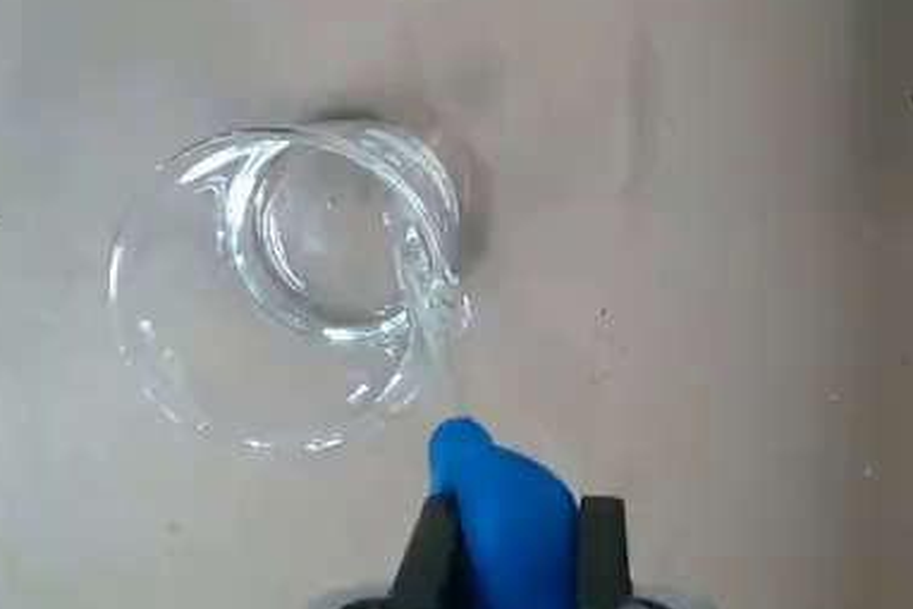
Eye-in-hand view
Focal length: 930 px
Determine the left-right offset of the pipette at column 500, row 557 from the fingertips. I need it in metres. Format: JSON Use signs: + is right.
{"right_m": -0.003}
